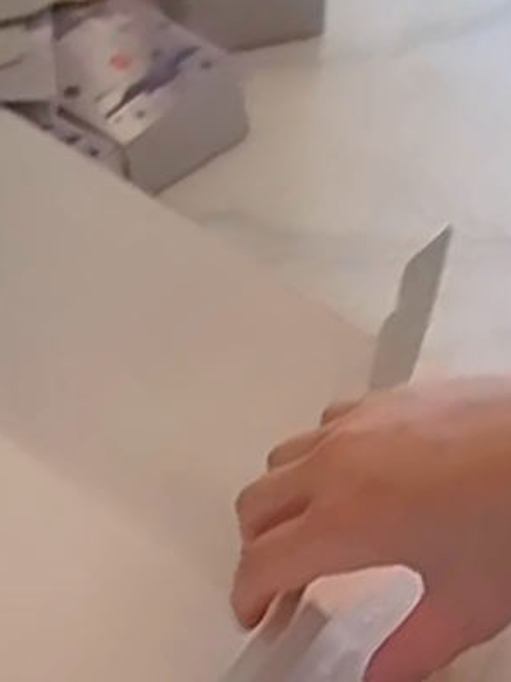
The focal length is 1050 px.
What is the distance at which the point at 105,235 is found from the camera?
18.99 inches

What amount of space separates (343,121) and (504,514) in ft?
1.085

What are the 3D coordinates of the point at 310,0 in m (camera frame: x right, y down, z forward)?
(0.031, -0.196, 0.628)

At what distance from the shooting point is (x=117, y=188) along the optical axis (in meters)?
0.495

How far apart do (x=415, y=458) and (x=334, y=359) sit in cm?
12.9

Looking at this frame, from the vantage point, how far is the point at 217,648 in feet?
1.329

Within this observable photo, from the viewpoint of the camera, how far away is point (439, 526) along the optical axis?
322 mm

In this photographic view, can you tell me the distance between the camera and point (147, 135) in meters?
0.544

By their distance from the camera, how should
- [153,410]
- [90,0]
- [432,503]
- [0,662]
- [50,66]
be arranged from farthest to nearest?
[90,0] > [50,66] > [153,410] > [0,662] > [432,503]

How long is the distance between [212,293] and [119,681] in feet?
0.556

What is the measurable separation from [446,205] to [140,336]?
7.29 inches

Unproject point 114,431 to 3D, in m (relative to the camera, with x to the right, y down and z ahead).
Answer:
(-0.061, 0.039, 0.448)

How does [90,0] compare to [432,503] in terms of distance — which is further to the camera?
[90,0]

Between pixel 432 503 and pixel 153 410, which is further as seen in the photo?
pixel 153 410

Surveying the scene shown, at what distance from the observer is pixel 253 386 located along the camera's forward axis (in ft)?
1.451

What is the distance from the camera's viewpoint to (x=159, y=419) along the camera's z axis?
44.6 cm

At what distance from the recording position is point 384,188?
22.24 inches

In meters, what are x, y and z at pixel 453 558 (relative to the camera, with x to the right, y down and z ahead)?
(0.061, 0.067, 0.324)

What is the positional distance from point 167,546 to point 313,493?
10.8 centimetres

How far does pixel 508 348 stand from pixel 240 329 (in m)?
0.143

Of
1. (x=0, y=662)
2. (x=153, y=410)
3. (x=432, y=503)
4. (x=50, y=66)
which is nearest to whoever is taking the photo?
(x=432, y=503)

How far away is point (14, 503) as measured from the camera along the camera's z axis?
0.440 m

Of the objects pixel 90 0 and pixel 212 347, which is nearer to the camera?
pixel 212 347
